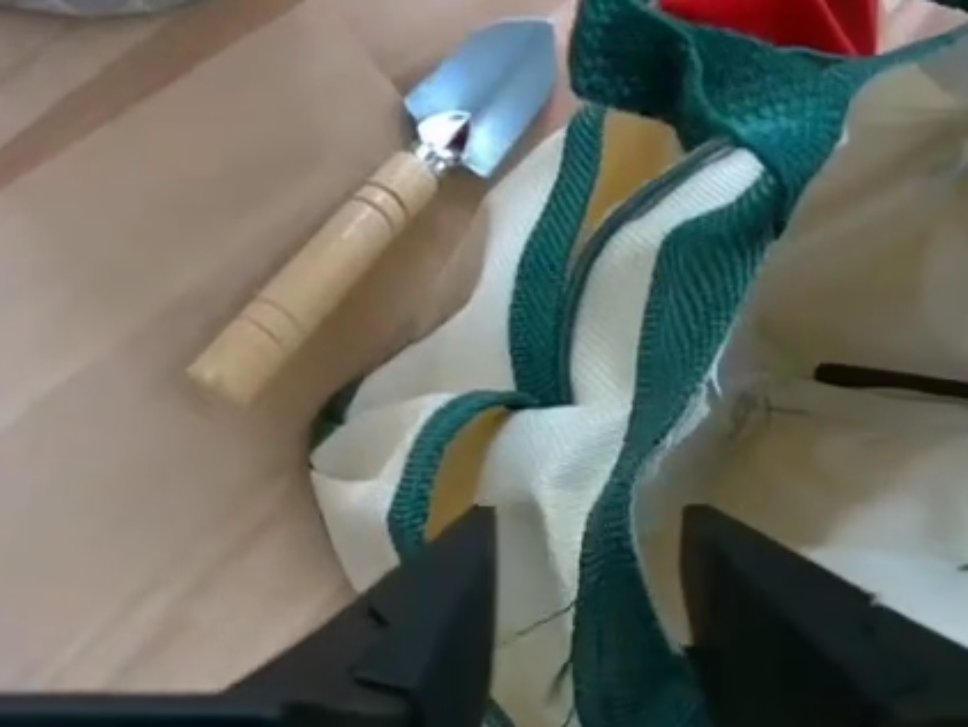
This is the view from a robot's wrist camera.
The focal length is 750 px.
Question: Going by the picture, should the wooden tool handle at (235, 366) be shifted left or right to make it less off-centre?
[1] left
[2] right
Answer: 2

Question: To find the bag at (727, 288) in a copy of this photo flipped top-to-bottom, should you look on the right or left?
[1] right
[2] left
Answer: 1

